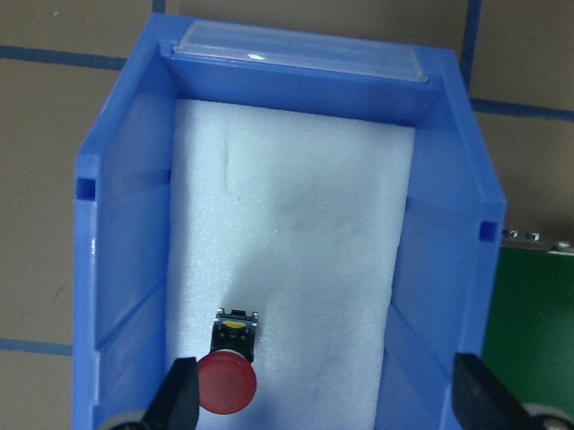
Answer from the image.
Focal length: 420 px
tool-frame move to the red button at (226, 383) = Left by 4.9 centimetres, then down by 4.8 centimetres, then forward by 7.4 centimetres.
